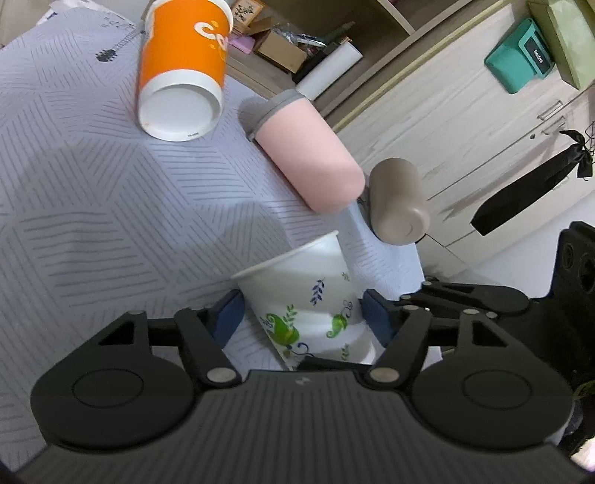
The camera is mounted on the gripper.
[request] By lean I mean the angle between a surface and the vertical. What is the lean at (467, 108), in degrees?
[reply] 1 deg.
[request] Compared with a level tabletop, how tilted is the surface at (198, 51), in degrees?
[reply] 13 deg.
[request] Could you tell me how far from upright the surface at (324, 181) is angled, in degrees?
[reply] 19 deg.
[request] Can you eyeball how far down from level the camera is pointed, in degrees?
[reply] 39 deg.
